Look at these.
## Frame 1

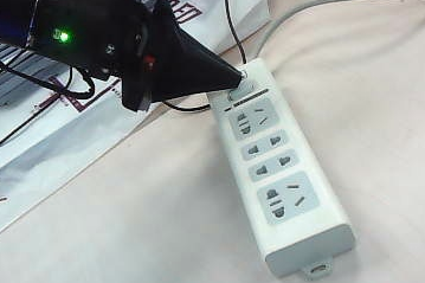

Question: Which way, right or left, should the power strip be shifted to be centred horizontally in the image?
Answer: left

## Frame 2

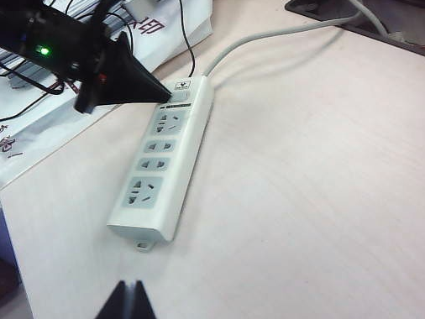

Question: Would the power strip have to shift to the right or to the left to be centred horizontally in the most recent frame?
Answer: right

